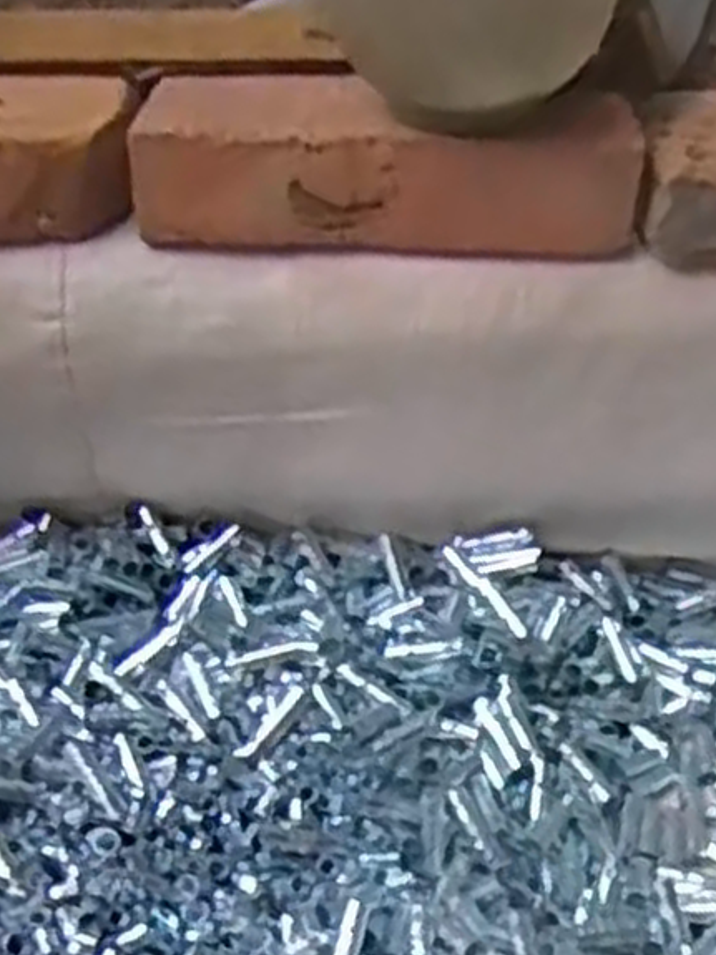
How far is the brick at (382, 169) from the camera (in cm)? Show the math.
Edge pixels: (129, 159), (645, 172)
Physical span ≈ 25.1 cm
Apparent span = sqrt((645 - 129)^2 + (172 - 159)^2) = 516 px
Focal length ≈ 1290 px
Distance = focal length * physical span / apparent span = 1290 * 25.1 / 516 = 62.8 cm
